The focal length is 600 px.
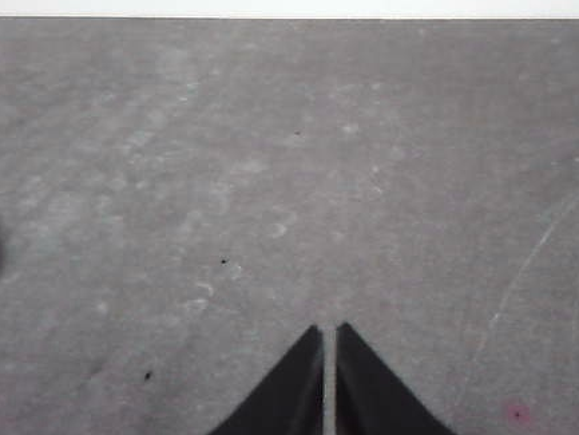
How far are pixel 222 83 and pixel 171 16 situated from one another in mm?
225

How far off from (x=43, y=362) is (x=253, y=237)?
0.412 feet

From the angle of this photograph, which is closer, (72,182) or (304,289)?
(304,289)

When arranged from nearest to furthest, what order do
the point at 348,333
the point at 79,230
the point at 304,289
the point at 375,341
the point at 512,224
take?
the point at 348,333, the point at 375,341, the point at 304,289, the point at 512,224, the point at 79,230

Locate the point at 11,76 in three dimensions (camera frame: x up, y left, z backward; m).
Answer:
(0.134, 0.263, -0.589)

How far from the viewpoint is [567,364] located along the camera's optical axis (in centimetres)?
26.1

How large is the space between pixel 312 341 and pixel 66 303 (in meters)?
0.236

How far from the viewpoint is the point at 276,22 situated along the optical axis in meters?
0.696

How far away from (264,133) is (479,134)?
0.163 metres

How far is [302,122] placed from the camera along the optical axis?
47.6 centimetres

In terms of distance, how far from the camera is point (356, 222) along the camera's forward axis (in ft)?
1.177

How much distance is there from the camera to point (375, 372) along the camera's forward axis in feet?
0.325

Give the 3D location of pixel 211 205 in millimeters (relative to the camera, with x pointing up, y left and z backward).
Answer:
(8, 49, -384)

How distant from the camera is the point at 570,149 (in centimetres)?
41.4

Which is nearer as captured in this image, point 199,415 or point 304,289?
point 199,415

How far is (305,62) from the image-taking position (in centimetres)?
58.3

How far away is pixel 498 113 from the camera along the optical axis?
1.532 ft

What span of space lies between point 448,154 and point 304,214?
0.123 m

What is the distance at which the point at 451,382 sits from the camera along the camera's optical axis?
25.7 centimetres

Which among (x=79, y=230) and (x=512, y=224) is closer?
(x=512, y=224)

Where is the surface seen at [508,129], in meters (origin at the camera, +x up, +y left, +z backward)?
(0.067, -0.165, -0.444)

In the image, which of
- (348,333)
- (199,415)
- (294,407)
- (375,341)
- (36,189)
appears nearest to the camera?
(294,407)

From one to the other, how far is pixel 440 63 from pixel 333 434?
415 mm
